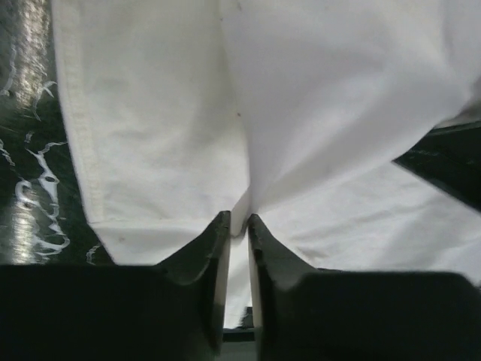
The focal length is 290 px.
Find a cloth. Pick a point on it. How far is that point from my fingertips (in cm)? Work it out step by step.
Where the fingertips would meet: pixel (237, 221), depth ≈ 14.9 cm
Cloth: pixel (273, 108), depth ≈ 21.2 cm
Forward = object depth - fingertip depth = 21.2 - 14.9 = 6.3 cm
Right of the fingertips ≈ 2.5 cm
Down from the fingertips ≈ -7.3 cm
Total distance = √(forward² + right² + down²) = √(6.3² + 2.5² + (-7.3)²) = 10.0 cm
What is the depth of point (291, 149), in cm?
23.3
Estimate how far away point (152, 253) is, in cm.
27.3
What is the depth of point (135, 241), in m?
0.260
